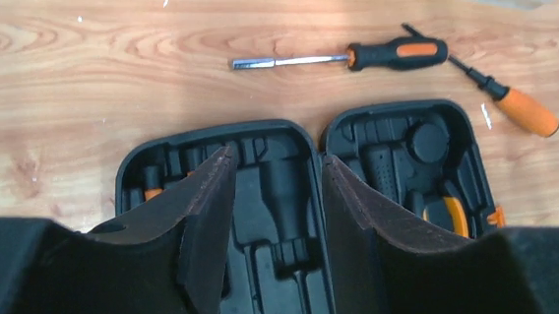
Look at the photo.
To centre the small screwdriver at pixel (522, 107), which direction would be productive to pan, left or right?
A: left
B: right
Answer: B
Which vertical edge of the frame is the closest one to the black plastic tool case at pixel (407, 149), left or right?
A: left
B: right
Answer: B
